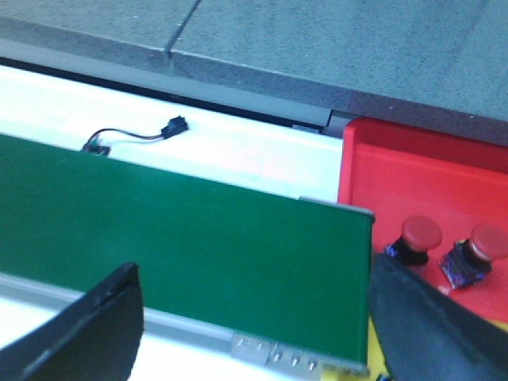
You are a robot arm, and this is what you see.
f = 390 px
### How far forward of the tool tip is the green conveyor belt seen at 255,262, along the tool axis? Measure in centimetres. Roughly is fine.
21 cm.

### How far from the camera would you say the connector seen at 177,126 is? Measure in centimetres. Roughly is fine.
54 cm.

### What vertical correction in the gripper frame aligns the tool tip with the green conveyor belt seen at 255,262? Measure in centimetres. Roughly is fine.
12 cm down.

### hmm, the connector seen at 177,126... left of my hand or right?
Left.

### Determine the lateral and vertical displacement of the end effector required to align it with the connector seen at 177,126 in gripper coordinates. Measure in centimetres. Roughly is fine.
11 cm left, 5 cm down.

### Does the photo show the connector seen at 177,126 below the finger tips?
No.

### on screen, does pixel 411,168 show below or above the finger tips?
Above.

